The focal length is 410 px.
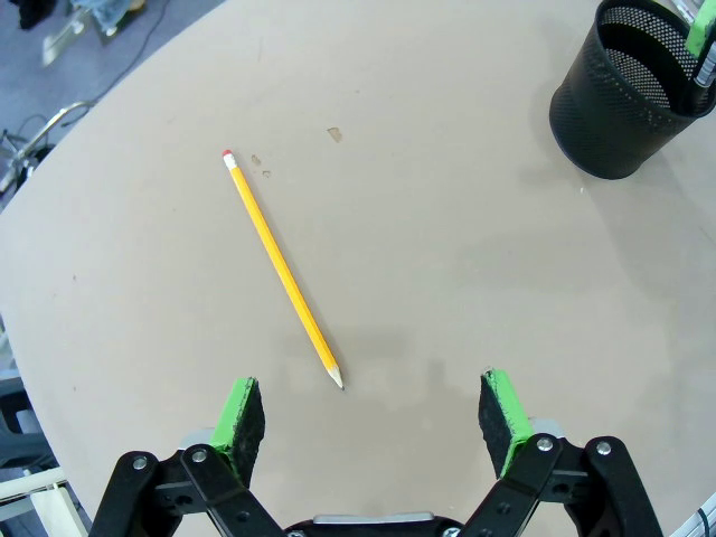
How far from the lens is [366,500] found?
0.237 metres

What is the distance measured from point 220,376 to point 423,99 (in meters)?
0.236

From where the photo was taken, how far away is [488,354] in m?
0.237

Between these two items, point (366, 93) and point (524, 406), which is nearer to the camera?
point (524, 406)

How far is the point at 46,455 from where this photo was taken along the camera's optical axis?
1.057m

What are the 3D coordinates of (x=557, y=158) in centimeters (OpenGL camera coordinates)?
(13.5, 7.8, -24.2)

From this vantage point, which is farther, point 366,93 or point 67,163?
point 67,163

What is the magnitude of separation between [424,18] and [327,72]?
3.50 inches

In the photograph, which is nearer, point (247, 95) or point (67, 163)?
point (247, 95)

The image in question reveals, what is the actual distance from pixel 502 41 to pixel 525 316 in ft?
0.661

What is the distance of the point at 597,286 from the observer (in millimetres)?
230

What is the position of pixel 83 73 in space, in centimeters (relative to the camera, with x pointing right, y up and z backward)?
(-138.7, 101.7, -153.4)

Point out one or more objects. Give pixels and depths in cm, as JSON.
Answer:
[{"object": "yellow pencil", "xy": [282, 272], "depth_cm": 25.5}]

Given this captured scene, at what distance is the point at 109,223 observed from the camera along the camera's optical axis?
0.946 ft

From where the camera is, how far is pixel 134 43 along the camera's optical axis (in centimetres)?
150.7

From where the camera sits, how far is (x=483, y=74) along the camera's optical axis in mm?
256

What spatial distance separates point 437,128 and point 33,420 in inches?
77.41

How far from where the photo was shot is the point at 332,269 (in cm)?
25.7
